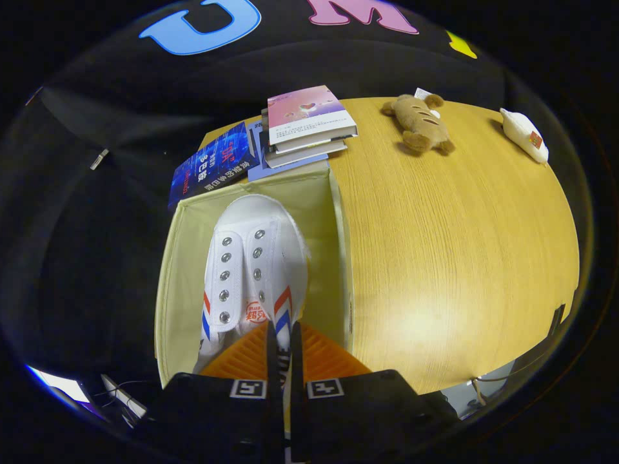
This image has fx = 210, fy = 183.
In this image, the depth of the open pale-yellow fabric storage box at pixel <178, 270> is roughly 0.209 m.
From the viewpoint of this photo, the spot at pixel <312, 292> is 0.312 m away.
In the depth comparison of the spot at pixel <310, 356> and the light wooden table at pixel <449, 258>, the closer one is the spot at pixel <310, 356>.
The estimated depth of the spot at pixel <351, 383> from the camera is 0.061 m.
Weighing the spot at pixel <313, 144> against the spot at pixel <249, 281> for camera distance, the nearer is the spot at pixel <249, 281>.
